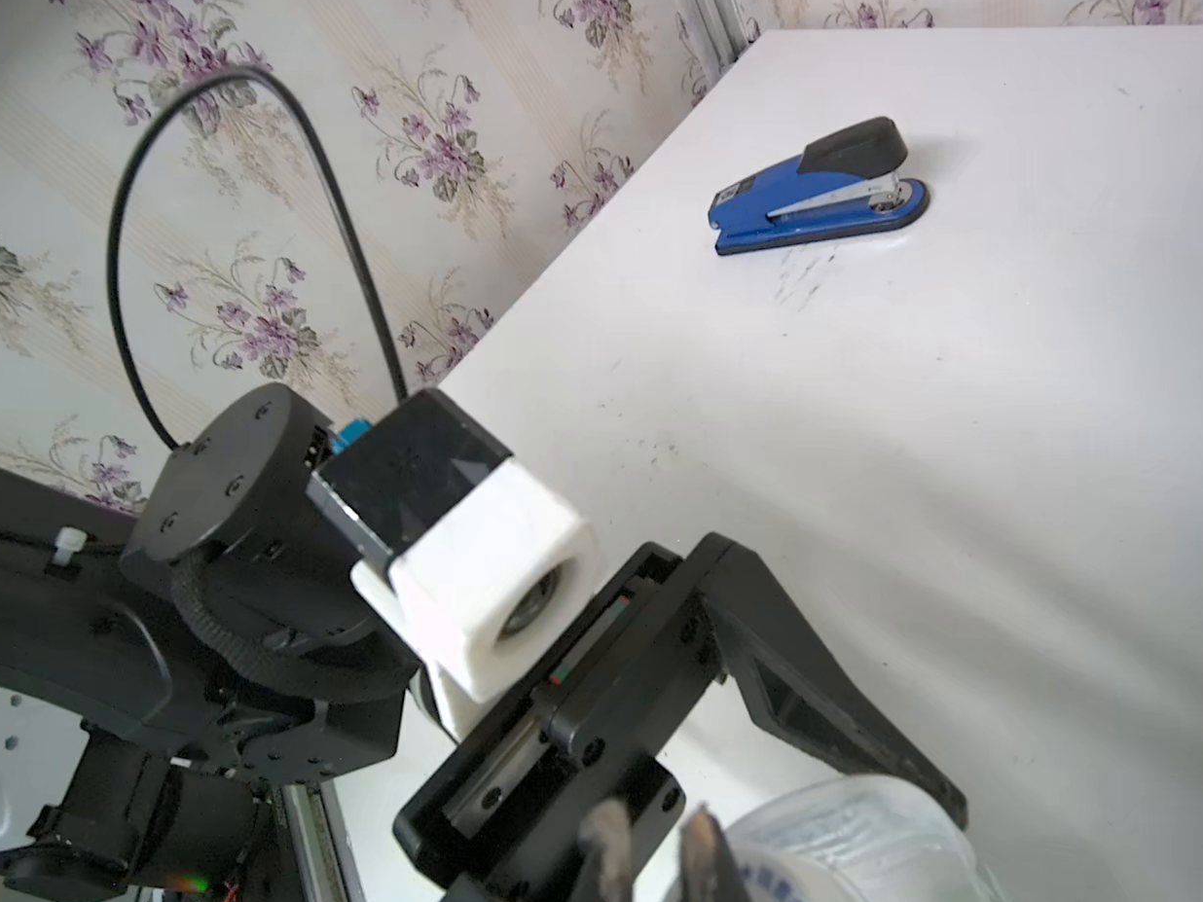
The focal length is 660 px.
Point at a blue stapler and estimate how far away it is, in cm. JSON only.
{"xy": [825, 195], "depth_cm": 44.8}
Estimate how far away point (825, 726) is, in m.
0.181
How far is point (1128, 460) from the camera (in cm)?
29.5
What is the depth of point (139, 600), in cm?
21.3
